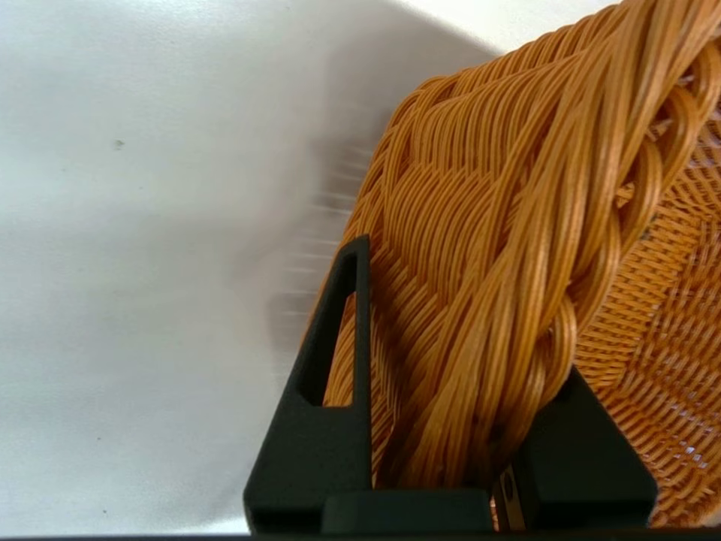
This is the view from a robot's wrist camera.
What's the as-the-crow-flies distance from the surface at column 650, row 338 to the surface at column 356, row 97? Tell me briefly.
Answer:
Around 0.204 metres, point to point.
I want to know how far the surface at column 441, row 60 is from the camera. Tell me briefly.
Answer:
Somewhere near 0.161 metres.
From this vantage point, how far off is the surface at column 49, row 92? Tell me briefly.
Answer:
The surface at column 49, row 92 sits about 0.116 metres away.
